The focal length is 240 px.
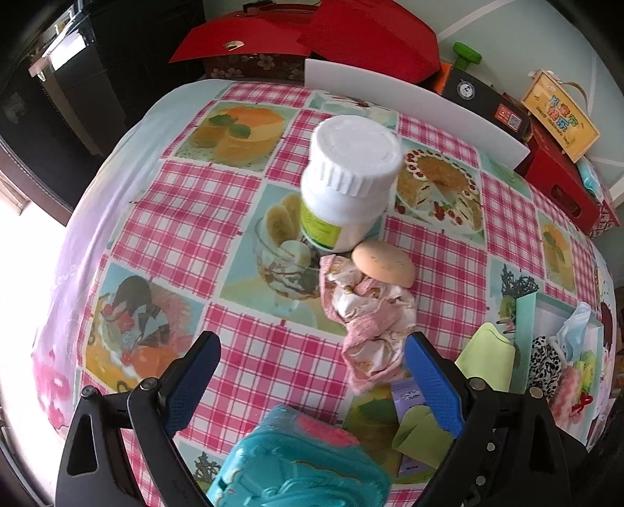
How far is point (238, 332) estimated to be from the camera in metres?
0.173

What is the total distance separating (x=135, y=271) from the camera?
0.575ft

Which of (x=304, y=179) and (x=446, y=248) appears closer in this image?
(x=304, y=179)

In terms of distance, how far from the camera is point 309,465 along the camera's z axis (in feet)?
0.249

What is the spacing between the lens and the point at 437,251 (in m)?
0.204

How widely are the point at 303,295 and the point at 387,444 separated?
144 millimetres

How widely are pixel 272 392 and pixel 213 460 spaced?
85 millimetres

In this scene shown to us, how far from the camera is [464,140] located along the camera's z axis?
0.291m

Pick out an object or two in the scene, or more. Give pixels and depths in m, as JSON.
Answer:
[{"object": "teal toy", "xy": [300, 471], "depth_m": 0.074}, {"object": "table", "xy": [187, 218], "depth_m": 0.197}, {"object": "crumpled pink rag", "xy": [371, 312], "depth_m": 0.155}, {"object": "white bottle", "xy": [346, 183], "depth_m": 0.111}, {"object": "tan sponge", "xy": [384, 263], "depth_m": 0.163}]

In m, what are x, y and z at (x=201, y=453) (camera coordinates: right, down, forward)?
(-0.089, 0.152, 0.136)

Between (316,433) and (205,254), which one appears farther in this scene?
(205,254)

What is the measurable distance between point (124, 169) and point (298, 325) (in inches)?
11.12

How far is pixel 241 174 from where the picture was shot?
21.6 cm

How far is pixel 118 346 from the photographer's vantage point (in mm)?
153

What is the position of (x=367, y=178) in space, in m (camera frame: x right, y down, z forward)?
(0.027, -0.043, 0.105)

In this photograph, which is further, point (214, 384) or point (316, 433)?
point (214, 384)

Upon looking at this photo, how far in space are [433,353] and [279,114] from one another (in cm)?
29.0

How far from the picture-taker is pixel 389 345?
158 mm
